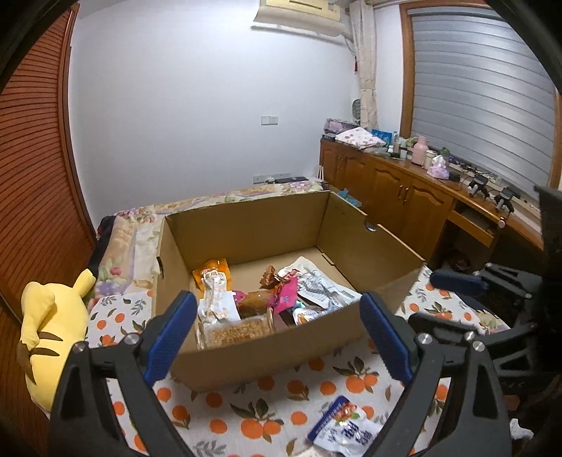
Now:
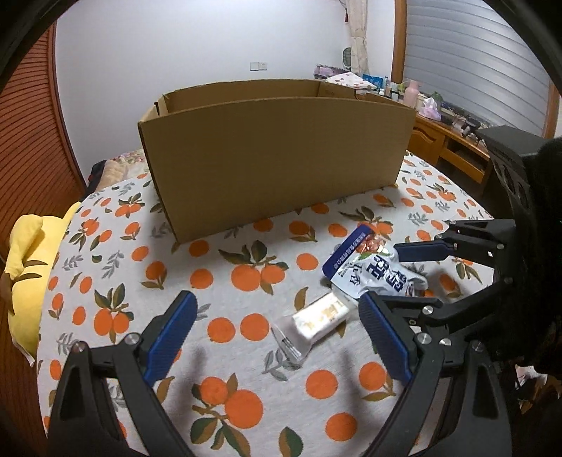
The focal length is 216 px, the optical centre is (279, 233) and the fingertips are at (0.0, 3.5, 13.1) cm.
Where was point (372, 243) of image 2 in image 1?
[346, 412]
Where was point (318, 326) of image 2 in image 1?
out of view
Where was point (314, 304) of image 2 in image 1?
[301, 452]
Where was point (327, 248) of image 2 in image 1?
[316, 407]
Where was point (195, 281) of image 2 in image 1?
[213, 427]
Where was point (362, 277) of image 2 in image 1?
[337, 437]
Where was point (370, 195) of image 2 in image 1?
[365, 342]
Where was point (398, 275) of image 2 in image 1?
[365, 434]
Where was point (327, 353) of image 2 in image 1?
out of view
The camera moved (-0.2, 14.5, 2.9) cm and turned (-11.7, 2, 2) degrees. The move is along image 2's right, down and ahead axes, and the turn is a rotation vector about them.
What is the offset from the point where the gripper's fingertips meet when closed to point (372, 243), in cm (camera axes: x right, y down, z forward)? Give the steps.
In image 1: (346, 412)
Lens distortion: too large to triangulate
Depth ≈ 17.5 cm
Right of the camera ≈ 8.1 cm
Down from the camera ≈ 0.9 cm
Offset = (right, down, depth) - fingertips = (8.1, 0.9, 17.5) - (0.0, 3.5, 13.1) = (8.1, -2.6, 4.4) cm
Is that point where the fingertips would close? no
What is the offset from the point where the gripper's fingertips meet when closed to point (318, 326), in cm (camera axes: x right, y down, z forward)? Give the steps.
In image 1: out of view, so can't triangulate
Depth ≈ 13.1 cm
Right of the camera ≈ 2.6 cm
Down from the camera ≈ 6.1 cm
Offset = (right, down, depth) - fingertips = (2.6, 6.1, 13.1) - (0.0, 3.5, 13.1) = (2.6, 2.6, 0.0) cm
Is that point where the fingertips would close? no
